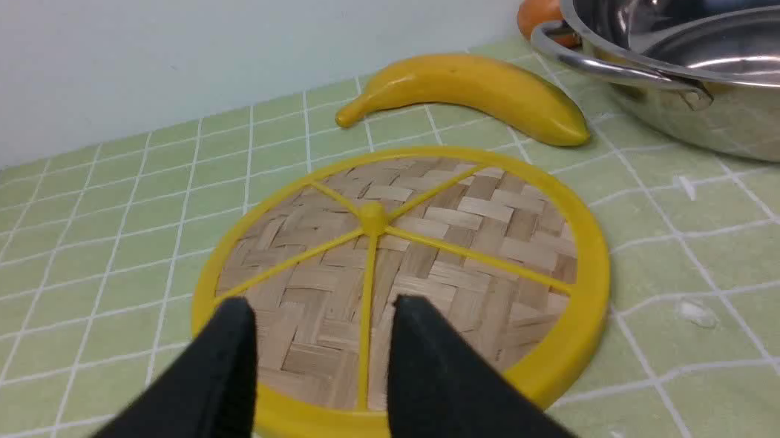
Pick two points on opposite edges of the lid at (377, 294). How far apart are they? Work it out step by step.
Actual size ≈ 20.9 cm
Opposite edges: (191, 328), (609, 254)
Apparent size = √((609 − 191)² + (328 − 254)²) = 424 px
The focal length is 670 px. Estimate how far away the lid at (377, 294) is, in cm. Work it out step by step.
Distance = focal length × actual size / apparent size = 670 × 20.9 / 424 = 33.0 cm
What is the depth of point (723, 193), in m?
0.351
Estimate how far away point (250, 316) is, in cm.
10.6
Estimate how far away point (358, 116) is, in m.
0.495
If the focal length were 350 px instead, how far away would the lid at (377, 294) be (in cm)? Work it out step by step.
Distance = focal length × actual size / apparent size = 350 × 20.9 / 424 = 17.3 cm
